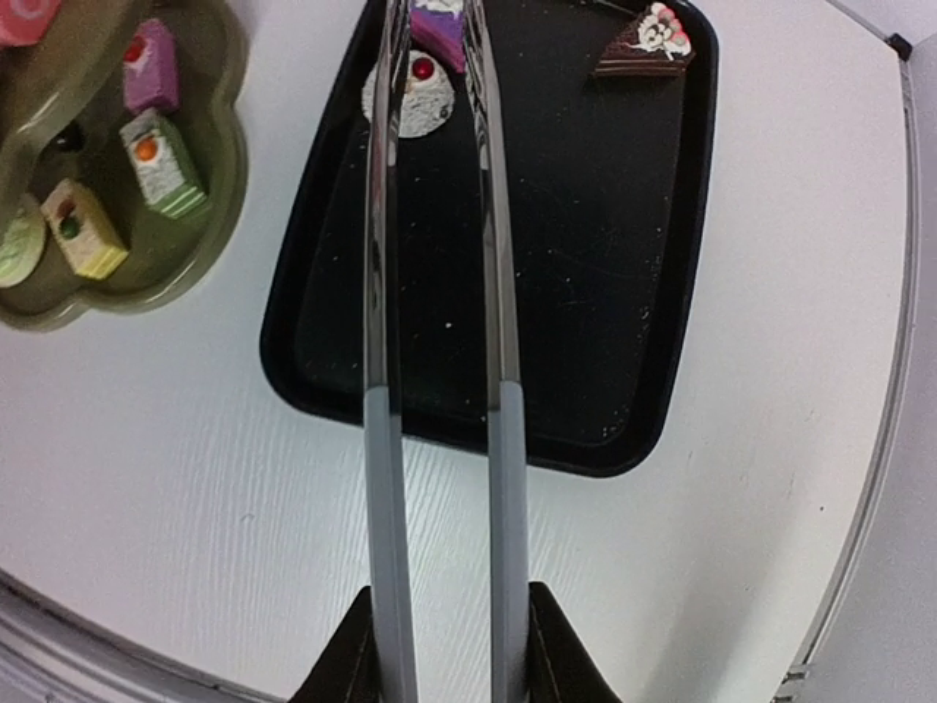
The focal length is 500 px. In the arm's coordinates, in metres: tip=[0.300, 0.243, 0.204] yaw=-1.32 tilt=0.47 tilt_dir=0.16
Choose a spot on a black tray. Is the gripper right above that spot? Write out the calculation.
Black tray: pixel (609, 153)
Where the gripper would land: (438, 446)
Gap right in the image ≈ 0.112 m
Gap up in the image ≈ 0.184 m
Image right, in the arm's axes = (cos(yaw), sin(yaw)) = (cos(-1.32), sin(-1.32)) = (0.248, -0.969)
Image up, in the arm's axes = (-sin(yaw), cos(yaw)) = (0.969, 0.248)
Move = gap right * image right + gap up * image up = 0.112 * (0.248, -0.969) + 0.184 * (0.969, 0.248) = (0.206, -0.063) m
Target = tip + move = (0.300, 0.243) + (0.206, -0.063) = (0.506, 0.180) m
Distance to move = sqrt(0.206^2 + (-0.063)^2) = 0.215 m
Lined up (within 0.02 m)? 0.215 >= 0.02, so no
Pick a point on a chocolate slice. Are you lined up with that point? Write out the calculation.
Chocolate slice: pixel (652, 47)
Where the gripper would land: (438, 446)
Gap right in the image ≈ 0.137 m
Gap up in the image ≈ 0.249 m
Image right, in the arm's axes = (cos(yaw), sin(yaw)) = (cos(-1.32), sin(-1.32)) = (0.248, -0.969)
Image up, in the arm's axes = (-sin(yaw), cos(yaw)) = (0.969, 0.248)
Move = gap right * image right + gap up * image up = 0.137 * (0.248, -0.969) + 0.249 * (0.969, 0.248) = (0.275, -0.071) m
Target = tip + move = (0.300, 0.243) + (0.275, -0.071) = (0.575, 0.172) m
Distance to move = sqrt(0.275^2 + (-0.071)^2) = 0.284 m
Lined up (within 0.02 m)? 0.284 >= 0.02, so no
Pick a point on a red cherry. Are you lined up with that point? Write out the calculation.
Red cherry: pixel (425, 66)
Where the gripper would land: (438, 446)
Gap right in the image ≈ -0.007 m
Gap up in the image ≈ 0.217 m
Image right, in the arm's axes = (cos(yaw), sin(yaw)) = (cos(-1.32), sin(-1.32)) = (0.248, -0.969)
Image up, in the arm's axes = (-sin(yaw), cos(yaw)) = (0.969, 0.248)
Move = gap right * image right + gap up * image up = -0.007 * (0.248, -0.969) + 0.217 * (0.969, 0.248) = (0.209, 0.061) m
Target = tip + move = (0.300, 0.243) + (0.209, 0.061) = (0.509, 0.304) m
Distance to move = sqrt(0.209^2 + 0.061^2) = 0.218 m
Lined up (within 0.02 m)? 0.218 >= 0.02, so no
